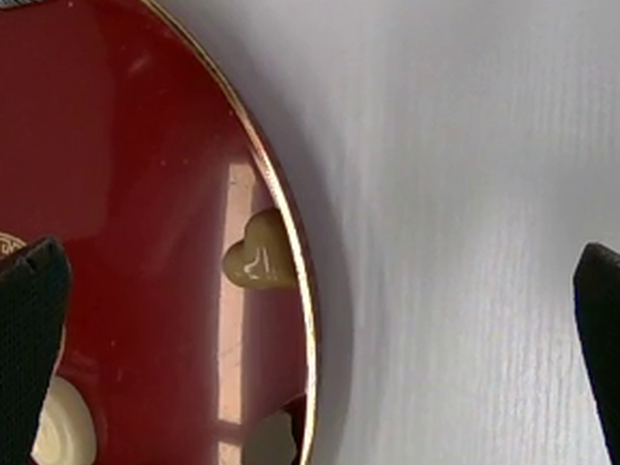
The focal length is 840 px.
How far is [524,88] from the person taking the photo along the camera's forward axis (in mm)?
257

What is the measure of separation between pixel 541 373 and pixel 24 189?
207mm

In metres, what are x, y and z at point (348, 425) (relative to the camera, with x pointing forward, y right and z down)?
(0.294, 0.013, 0.066)

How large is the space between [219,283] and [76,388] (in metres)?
0.079

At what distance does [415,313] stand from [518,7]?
10.4cm

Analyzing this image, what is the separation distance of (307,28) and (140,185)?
8.6cm

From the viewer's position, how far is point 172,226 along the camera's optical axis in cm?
30.9

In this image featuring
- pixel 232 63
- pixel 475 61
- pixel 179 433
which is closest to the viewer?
pixel 475 61

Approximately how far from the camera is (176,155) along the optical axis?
1.001 feet

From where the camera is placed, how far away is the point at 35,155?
332 mm

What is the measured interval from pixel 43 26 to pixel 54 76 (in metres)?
0.020

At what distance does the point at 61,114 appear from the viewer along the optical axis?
0.325 metres

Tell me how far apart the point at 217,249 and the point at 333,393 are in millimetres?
64

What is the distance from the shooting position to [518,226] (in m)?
0.263

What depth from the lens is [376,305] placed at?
11.22 inches

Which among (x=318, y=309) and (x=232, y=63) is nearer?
(x=318, y=309)

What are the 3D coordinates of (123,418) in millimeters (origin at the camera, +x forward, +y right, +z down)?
(327, -70, 70)

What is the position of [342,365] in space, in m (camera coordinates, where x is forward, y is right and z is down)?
(0.293, 0.011, 0.045)

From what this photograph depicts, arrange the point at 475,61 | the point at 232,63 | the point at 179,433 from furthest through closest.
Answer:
the point at 179,433, the point at 232,63, the point at 475,61

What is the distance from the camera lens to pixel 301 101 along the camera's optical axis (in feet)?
0.942

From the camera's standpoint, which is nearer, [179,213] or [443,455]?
[443,455]

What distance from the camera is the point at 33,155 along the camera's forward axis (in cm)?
33.2
